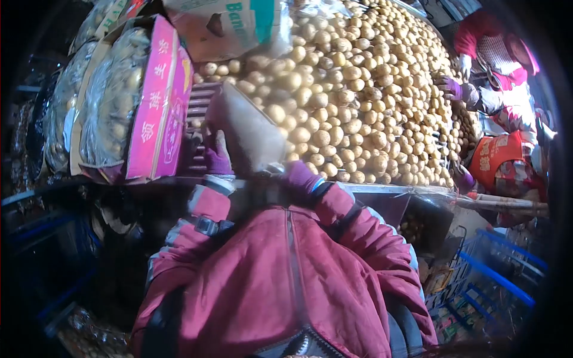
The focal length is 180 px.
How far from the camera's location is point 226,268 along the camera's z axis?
0.209 meters

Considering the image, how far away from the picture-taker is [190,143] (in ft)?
1.701

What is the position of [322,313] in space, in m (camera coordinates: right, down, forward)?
(0.039, 0.125, 0.139)

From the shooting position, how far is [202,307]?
5.92 inches

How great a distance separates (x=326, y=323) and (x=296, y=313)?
0.030 metres

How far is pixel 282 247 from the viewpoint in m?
0.242

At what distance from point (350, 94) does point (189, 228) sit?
547mm

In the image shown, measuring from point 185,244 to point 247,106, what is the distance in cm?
31.3

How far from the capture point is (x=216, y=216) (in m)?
0.375

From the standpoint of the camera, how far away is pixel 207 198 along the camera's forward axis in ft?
1.197

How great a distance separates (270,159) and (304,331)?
0.354 m

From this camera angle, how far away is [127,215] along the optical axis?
108.5 cm

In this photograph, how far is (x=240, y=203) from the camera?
3.982 feet

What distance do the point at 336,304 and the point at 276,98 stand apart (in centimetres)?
50.0

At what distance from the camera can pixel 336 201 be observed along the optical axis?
0.363m

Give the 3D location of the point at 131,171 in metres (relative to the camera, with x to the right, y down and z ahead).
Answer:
(-0.300, -0.020, 0.276)

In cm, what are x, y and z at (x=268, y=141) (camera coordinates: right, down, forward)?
(-2.9, -8.9, 40.0)
